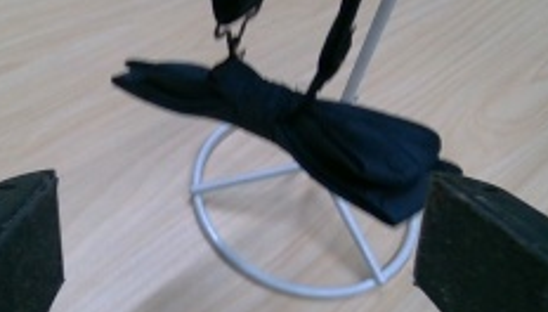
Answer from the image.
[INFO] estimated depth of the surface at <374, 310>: 0.278 meters
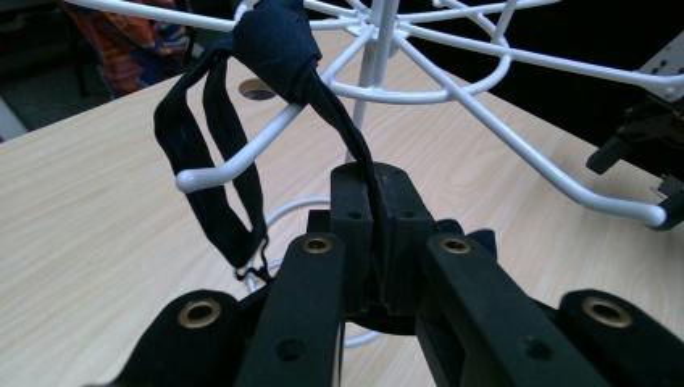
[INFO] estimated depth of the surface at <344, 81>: 0.471 meters
